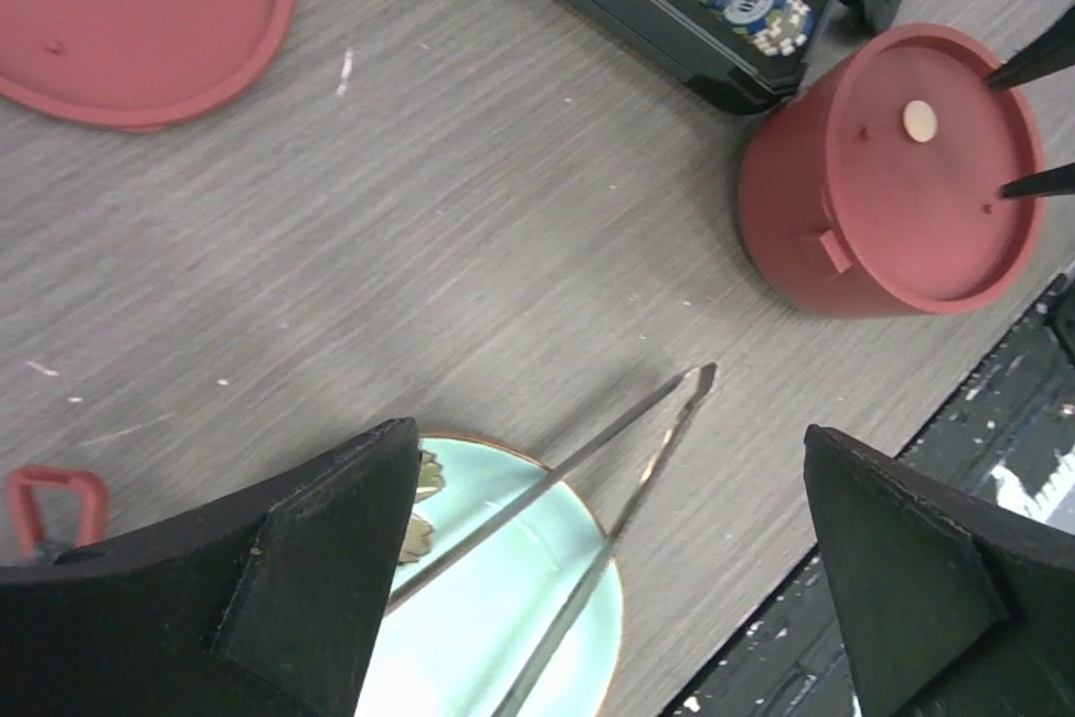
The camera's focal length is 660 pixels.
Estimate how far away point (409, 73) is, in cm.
33.3
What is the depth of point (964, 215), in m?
0.345
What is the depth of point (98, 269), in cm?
28.4
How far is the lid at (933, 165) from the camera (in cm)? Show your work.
Physical size: about 14.3 cm
Endpoints: (933, 25), (933, 311)
Size in the image = 311 - 25 = 286 px
Depth = focal length * physical size / size in the image = 660 * 14.3 / 286 = 33.0 cm
